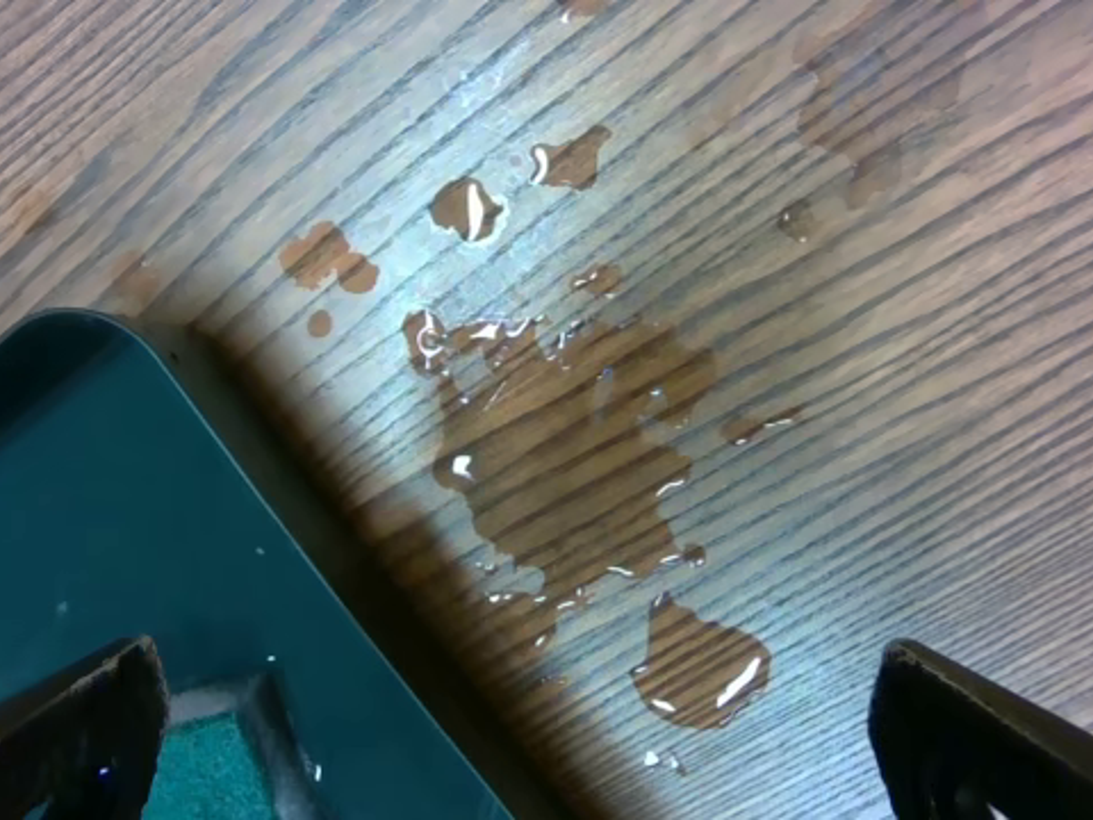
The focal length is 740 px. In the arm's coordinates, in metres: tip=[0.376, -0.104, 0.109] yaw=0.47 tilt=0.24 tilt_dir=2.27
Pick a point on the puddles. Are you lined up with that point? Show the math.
Puddles: at (568, 458)
Spot straight below the gripper: (539, 453)
Error right in the image ≈ 0.008 m
Error up in the image ≈ -0.001 m
Image right, in the arm's axes = (cos(yaw), sin(yaw)) = (cos(0.47), sin(0.47)) = (0.892, 0.453)
Image up, in the arm's axes = (-sin(yaw), cos(yaw)) = (-0.453, 0.892)
Move = error right · image right + error up · image up = 0.008 · (0.892, 0.453) + (-0.001) · (-0.453, 0.892) = (0.008, 0.003) m
Goal = tip + move = (0.376, -0.104) + (0.008, 0.003) = (0.384, -0.101) m
Length of the move = √(0.008² + 0.003²) = 0.009 m
Lined up (within 0.02 m)? 0.009 < 0.02, so yes
